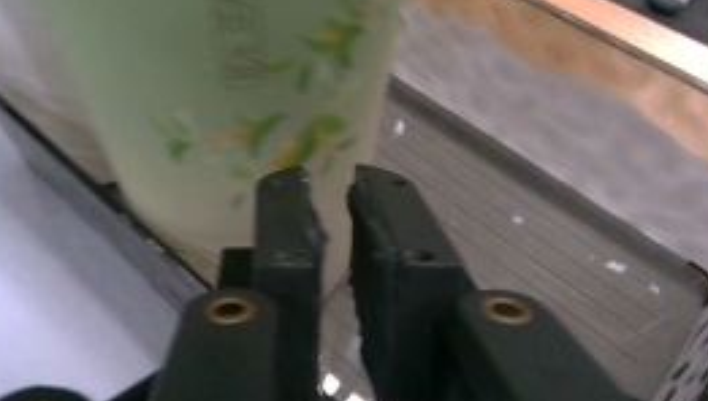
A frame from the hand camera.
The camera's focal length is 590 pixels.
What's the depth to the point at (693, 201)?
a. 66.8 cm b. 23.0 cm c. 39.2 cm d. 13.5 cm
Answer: b
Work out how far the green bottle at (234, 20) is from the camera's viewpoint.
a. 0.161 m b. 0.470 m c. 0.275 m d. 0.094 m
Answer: d
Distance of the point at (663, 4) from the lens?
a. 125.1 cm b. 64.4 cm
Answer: a
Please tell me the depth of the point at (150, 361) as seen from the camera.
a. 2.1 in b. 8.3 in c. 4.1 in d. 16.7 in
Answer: b
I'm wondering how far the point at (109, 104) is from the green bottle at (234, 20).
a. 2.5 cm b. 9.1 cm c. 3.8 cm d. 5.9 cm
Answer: c
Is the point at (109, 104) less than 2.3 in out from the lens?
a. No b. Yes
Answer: a
